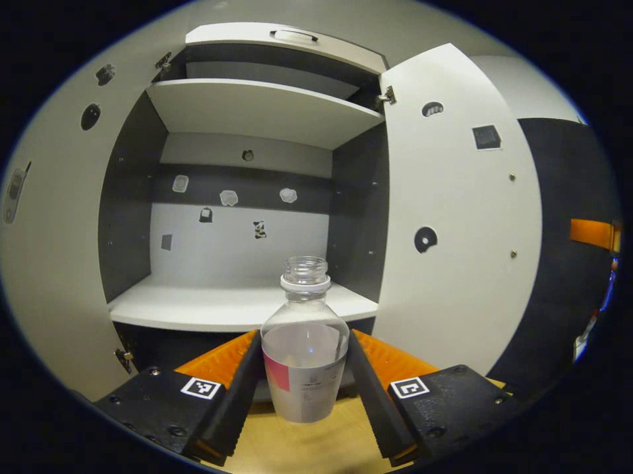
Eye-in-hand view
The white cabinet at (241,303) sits 12.5 inches from the camera.
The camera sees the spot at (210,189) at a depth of 18.0 inches.
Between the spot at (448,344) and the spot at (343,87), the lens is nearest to the spot at (448,344).
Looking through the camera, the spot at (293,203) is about 21.3 inches away.
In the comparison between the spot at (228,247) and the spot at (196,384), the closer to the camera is the spot at (196,384).
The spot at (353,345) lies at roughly 4.7 inches from the camera.
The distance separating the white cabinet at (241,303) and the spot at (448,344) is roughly 12.6 inches.
